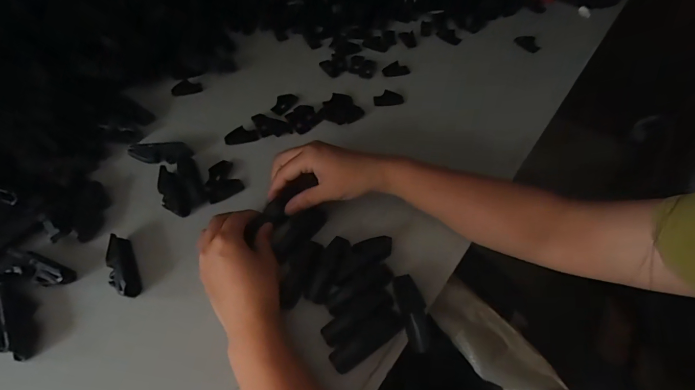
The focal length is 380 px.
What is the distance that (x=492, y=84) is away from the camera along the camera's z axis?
57.0 cm

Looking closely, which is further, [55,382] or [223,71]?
[223,71]

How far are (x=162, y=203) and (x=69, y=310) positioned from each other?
0.14m

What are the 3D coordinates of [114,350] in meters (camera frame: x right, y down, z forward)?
(-0.212, 0.142, 0.346)

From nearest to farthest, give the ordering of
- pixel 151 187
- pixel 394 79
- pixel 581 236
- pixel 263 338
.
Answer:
pixel 263 338 < pixel 581 236 < pixel 151 187 < pixel 394 79

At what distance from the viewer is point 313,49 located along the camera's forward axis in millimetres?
623

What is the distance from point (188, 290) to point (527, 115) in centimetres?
50.0

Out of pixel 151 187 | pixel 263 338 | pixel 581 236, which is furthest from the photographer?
pixel 151 187

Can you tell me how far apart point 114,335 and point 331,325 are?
20.2 centimetres

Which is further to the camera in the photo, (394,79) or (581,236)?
(394,79)

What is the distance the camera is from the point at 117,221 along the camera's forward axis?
42.3 centimetres

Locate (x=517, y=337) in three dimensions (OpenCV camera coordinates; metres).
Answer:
(0.182, 0.153, 0.408)

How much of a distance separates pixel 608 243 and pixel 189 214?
1.365 feet

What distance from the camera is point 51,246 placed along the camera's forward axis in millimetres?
401

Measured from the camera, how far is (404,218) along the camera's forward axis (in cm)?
41.7

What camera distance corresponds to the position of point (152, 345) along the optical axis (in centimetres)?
35.0

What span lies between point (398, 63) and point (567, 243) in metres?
0.36

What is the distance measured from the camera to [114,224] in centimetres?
42.1

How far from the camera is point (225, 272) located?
33.1cm

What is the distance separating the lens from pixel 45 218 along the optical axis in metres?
0.39

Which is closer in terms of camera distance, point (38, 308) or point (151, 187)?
point (38, 308)

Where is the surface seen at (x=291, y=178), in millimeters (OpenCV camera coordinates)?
(-60, -18, 404)

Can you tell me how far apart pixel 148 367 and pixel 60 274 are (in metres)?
0.13
